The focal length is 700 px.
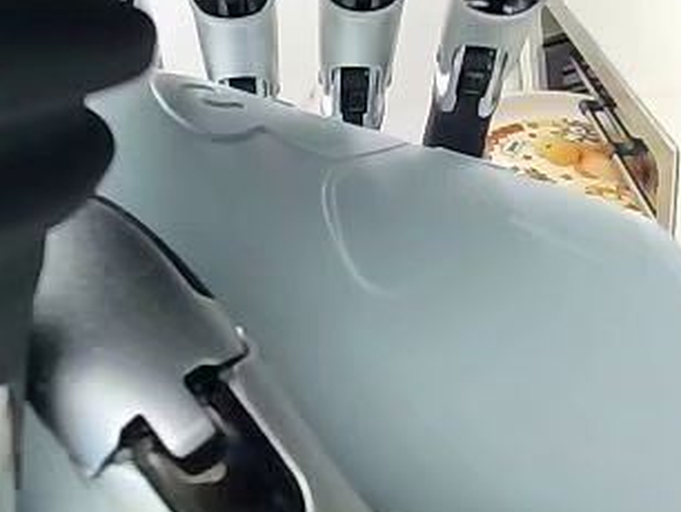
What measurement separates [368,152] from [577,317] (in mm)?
41

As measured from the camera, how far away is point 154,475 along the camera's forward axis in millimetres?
83

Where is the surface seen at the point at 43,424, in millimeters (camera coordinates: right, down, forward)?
(-38, 21, 87)

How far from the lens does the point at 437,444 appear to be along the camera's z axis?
4.12 inches

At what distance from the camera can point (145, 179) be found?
0.327 ft

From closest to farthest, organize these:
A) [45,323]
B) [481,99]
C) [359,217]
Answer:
[45,323] < [359,217] < [481,99]

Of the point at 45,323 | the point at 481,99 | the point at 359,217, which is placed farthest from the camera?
the point at 481,99

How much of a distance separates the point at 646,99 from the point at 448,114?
1.122 feet

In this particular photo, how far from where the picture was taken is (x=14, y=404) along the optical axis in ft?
0.244

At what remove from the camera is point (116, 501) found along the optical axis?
0.279 ft

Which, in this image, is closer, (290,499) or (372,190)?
(290,499)

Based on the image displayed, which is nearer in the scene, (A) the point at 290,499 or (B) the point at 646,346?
(A) the point at 290,499

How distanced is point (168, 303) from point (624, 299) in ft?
0.235

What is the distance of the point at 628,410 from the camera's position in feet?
0.363

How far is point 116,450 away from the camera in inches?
3.28

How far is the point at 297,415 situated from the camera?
0.092 metres

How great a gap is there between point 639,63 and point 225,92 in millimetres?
403

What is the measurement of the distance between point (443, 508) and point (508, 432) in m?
0.015

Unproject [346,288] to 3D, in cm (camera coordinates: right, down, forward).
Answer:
(0.1, 0.5, 10.2)

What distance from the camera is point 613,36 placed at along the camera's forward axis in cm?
48.7

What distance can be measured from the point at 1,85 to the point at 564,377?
89mm

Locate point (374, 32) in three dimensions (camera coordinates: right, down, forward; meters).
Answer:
(0.007, -0.048, 0.152)

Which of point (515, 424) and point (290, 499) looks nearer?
point (290, 499)
